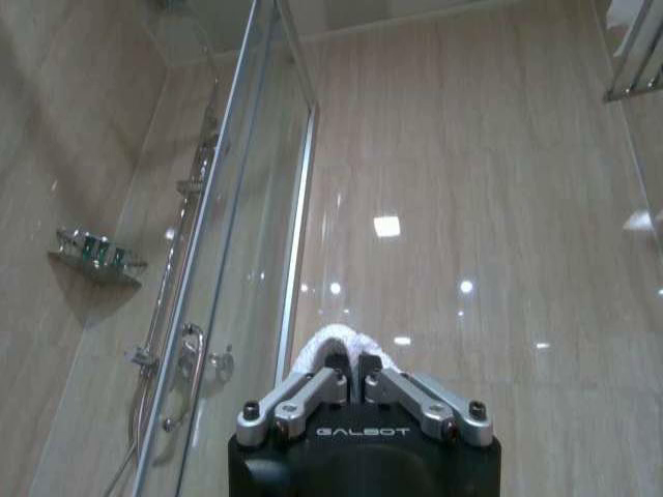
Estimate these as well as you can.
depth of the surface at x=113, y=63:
145.0 centimeters.
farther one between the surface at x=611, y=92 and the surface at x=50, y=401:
The surface at x=50, y=401.
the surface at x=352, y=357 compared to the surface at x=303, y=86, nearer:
The surface at x=352, y=357.
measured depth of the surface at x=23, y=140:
113.1 centimeters.
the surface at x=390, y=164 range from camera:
123.1 centimeters.
